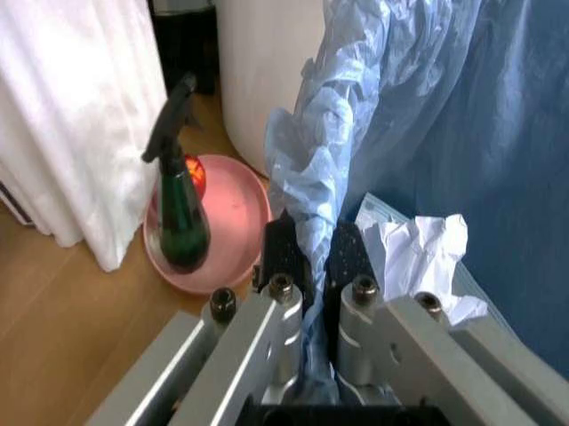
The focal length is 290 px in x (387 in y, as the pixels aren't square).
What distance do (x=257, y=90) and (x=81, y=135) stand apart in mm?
249

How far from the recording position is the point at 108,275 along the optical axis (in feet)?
1.479

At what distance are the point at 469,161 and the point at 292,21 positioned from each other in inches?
10.30

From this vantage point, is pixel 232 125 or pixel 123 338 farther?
pixel 232 125

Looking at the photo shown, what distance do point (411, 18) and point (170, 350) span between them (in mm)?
157

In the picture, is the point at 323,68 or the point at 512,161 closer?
the point at 323,68

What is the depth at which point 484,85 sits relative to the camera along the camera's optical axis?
183 mm

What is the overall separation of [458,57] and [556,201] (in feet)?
0.320

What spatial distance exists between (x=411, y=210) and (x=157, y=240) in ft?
1.245

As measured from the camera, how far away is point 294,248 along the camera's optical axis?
0.111 m

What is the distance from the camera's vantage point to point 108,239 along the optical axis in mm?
414

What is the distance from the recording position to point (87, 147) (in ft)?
1.147

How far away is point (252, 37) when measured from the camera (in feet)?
1.367

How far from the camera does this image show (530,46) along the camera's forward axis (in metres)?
0.161

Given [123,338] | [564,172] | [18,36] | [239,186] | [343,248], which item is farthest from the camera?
[239,186]

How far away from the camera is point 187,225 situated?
411 millimetres

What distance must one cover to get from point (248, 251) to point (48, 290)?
11.91 inches

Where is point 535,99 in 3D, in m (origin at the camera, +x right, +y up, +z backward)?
(0.156, 0.053, -0.175)

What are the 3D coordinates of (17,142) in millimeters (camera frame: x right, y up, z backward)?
(-309, 63, -334)

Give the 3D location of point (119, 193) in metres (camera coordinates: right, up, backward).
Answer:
(-0.238, 0.023, -0.421)

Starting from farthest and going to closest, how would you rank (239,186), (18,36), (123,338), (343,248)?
(239,186)
(123,338)
(18,36)
(343,248)

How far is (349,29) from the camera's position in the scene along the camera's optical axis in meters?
0.128

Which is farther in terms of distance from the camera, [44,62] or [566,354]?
[44,62]
